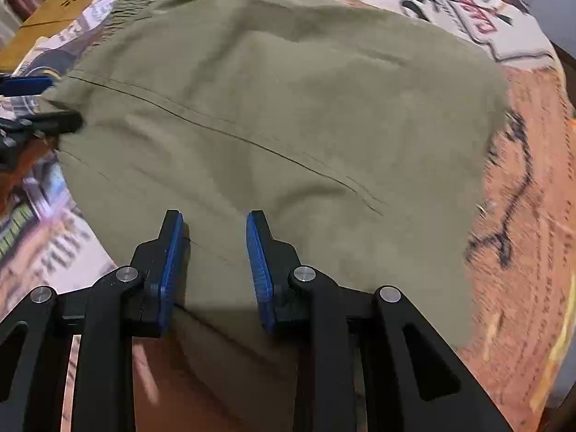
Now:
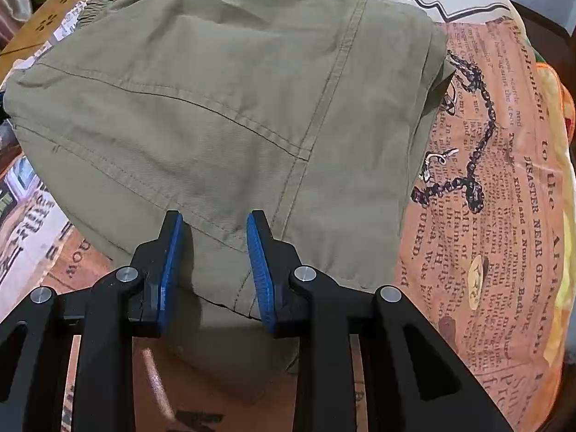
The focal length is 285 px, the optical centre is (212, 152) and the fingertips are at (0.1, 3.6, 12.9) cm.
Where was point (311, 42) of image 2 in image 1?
[387, 71]
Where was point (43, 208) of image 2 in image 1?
[75, 238]
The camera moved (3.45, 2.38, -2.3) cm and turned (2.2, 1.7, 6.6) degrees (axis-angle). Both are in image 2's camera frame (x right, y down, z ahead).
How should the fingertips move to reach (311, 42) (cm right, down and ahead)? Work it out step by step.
Match in image 1: (387, 71)
Lens distortion: too large to triangulate
Depth ≈ 16.2 cm
Right of the camera ≈ 6.2 cm
Down from the camera ≈ -6.9 cm
Offset = (right, down, depth) − fingertips = (6.2, -6.9, 16.2) − (0.1, 3.6, 12.9) = (6.1, -10.5, 3.3) cm
Between the fingers? no
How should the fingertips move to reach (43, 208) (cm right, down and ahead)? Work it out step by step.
Match in image 1: (75, 238)
Lens distortion: large, but it mostly cancels out here
Without the rotation = (75, 238) rotated by (-2.2, -1.7, -6.6) degrees = (74, 268)
Disparity in y = 268 − 208 = 60 px
Pixels from centre = 268 − 152 = 116 px
Depth = (focal length × move down − pixels from centre × move ahead) ÷ disparity = (285 × 2.38 − 116 × (-2.3)) ÷ 60 = (678.3 − (-266.8)) ÷ 60 = 945.1 ÷ 60 = 15.8 cm
Right of the camera ≈ -10.9 cm
Down from the camera ≈ 3.6 cm
Offset = (right, down, depth) − fingertips = (-10.9, 3.6, 15.8) − (0.1, 3.6, 12.9) = (-11.0, 0.0, 2.9) cm
Between the fingers? no
